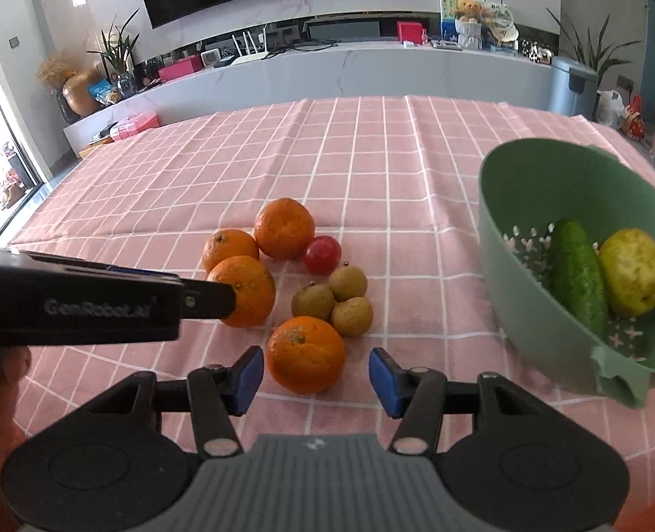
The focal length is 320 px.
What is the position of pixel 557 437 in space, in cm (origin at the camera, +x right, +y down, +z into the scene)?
(5.1, 3.7, 5.0)

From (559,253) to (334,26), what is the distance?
1870mm

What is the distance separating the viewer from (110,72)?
63.43 inches

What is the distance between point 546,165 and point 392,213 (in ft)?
0.467

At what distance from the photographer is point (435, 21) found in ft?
4.375

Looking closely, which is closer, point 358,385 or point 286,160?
point 358,385

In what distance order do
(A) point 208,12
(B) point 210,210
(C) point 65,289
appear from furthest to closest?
(A) point 208,12 → (B) point 210,210 → (C) point 65,289

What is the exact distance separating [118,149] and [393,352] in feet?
2.186

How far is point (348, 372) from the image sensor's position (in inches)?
7.36

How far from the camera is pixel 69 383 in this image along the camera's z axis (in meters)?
0.194

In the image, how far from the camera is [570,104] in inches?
39.19

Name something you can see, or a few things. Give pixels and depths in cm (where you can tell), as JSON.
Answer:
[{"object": "yellow-green fruit", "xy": [632, 278]}, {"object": "orange", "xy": [249, 289], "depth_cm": 19.6}, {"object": "green bowl", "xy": [516, 263], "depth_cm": 12.1}, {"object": "cucumber", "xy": [581, 276], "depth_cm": 15.9}]

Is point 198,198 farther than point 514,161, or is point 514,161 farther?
point 198,198

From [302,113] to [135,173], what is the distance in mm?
281

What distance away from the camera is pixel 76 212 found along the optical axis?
1.288 ft

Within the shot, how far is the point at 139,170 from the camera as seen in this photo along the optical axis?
437 millimetres

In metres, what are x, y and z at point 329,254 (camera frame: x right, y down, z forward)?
(0.002, -0.008, 0.229)

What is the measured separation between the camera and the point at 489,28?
120.1 cm
